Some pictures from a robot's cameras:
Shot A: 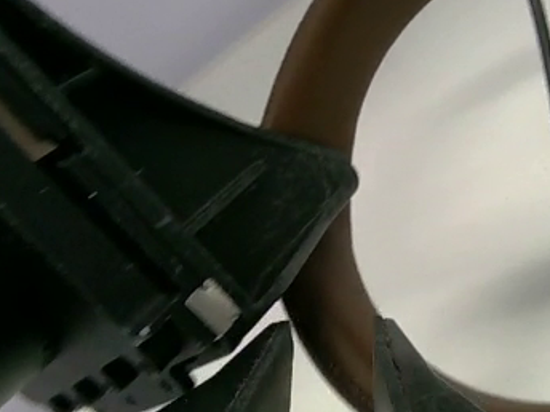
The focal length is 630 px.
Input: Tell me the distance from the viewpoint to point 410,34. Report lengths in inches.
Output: 16.8 inches
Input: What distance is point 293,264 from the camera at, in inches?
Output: 5.6 inches
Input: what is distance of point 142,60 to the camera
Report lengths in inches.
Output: 26.1 inches
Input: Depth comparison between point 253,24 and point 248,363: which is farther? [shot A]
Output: point 253,24
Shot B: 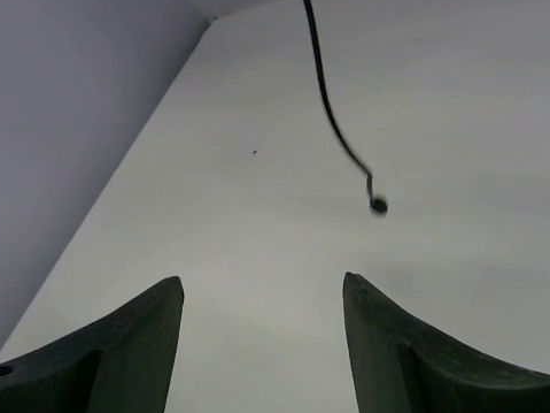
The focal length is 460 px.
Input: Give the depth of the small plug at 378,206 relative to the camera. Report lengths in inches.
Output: 12.5 inches
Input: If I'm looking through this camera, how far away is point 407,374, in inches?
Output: 3.0 inches
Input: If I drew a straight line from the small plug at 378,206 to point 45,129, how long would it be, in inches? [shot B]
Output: 20.8 inches
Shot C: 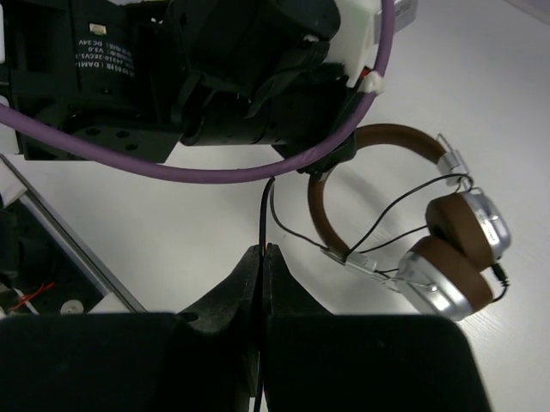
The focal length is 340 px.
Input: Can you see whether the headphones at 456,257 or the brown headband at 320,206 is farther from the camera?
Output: the brown headband
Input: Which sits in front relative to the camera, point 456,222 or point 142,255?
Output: point 456,222
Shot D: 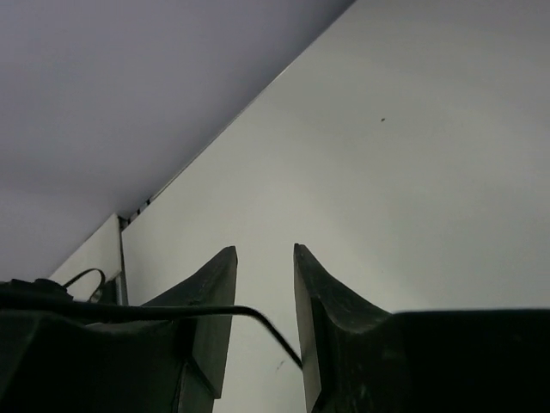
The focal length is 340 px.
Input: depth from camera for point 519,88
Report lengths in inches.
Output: 12.6 inches
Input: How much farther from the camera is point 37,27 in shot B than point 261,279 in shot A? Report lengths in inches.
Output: 19.5 inches
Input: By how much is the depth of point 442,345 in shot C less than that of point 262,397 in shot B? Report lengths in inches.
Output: 10.1 inches
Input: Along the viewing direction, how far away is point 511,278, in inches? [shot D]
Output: 9.6 inches
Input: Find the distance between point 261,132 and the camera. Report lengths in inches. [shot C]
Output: 9.2 inches
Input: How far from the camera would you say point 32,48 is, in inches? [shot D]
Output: 20.4 inches
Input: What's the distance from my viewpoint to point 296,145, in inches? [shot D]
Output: 18.8 inches
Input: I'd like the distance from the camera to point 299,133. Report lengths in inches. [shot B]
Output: 16.6 inches
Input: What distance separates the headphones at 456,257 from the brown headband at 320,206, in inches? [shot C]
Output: 4.8 inches
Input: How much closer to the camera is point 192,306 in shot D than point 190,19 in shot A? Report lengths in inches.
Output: 21.3 inches
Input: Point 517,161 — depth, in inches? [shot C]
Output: 17.8 inches
